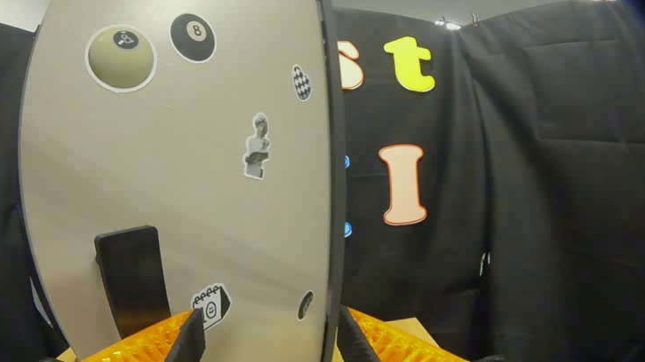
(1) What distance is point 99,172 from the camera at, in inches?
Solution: Roughly 4.8 inches.
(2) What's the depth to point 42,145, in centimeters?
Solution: Roughly 8.8 centimeters.
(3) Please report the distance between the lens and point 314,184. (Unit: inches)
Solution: Roughly 14.0 inches.
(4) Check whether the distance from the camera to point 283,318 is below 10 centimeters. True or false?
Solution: False.
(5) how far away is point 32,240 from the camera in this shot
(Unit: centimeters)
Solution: Roughly 8.1 centimeters.
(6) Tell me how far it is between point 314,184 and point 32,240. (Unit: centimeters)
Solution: Roughly 30.5 centimeters.
